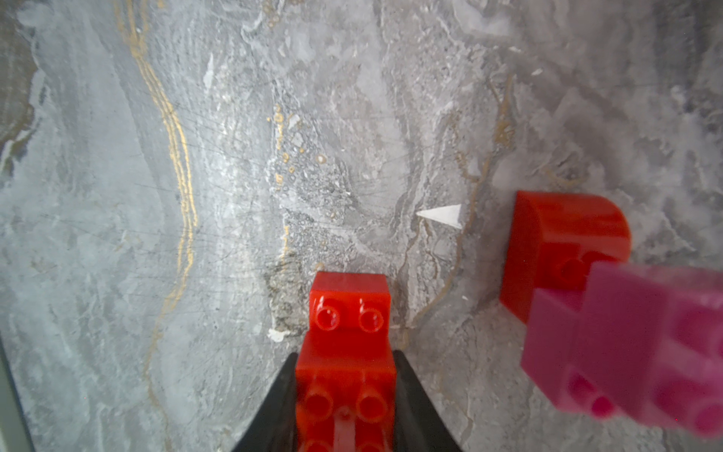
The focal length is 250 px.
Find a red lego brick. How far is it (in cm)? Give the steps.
Pixel: (350, 298)
Edge pixels: (309, 299), (390, 305)
Apparent span = √((390 - 309)² + (305 - 299)²) = 81 px
Real span ≈ 2.9 cm
Distance = focal length × real span / apparent span = 250 × 2.9 / 81 = 9.0 cm
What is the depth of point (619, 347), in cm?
6.5
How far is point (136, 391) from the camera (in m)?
0.132
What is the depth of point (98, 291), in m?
0.122
